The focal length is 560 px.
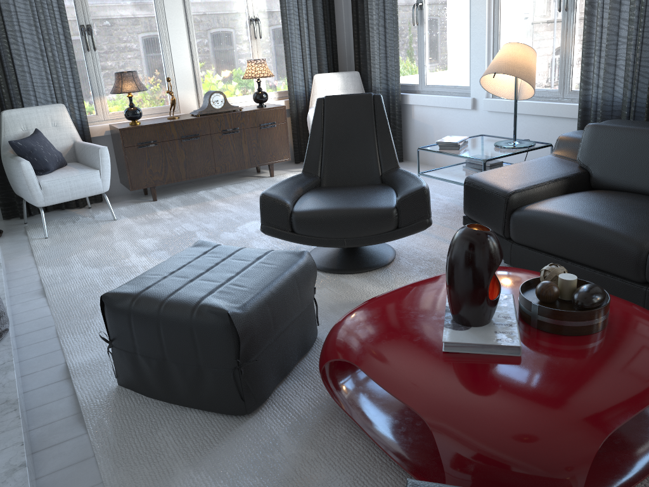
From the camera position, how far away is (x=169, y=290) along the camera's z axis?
6.10ft

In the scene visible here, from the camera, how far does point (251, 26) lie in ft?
16.5

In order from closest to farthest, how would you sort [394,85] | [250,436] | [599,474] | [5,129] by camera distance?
[599,474] < [250,436] < [5,129] < [394,85]

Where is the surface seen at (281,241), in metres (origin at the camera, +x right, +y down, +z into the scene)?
(-0.26, 0.12, 3.33)

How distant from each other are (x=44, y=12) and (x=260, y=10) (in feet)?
5.90

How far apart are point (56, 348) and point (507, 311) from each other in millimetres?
1796

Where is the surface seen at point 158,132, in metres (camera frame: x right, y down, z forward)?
(-1.28, -0.68, 4.33)

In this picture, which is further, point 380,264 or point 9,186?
point 9,186

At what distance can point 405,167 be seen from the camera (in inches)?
194

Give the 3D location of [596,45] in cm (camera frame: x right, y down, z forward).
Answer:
(158, -102, 327)

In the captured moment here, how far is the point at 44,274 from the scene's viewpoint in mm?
3122

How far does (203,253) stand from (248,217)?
167cm

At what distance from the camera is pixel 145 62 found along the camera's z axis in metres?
4.65

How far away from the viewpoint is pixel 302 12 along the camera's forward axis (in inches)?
200

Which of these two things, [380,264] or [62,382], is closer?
[62,382]

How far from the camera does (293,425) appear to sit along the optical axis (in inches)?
68.3

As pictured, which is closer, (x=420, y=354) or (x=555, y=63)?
(x=420, y=354)

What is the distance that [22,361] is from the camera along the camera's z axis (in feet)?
7.34

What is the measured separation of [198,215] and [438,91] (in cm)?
225

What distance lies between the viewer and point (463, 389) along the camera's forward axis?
1358 millimetres

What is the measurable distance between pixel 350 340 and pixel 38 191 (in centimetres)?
286

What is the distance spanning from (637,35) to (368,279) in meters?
2.02

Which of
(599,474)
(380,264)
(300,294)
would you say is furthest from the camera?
(380,264)
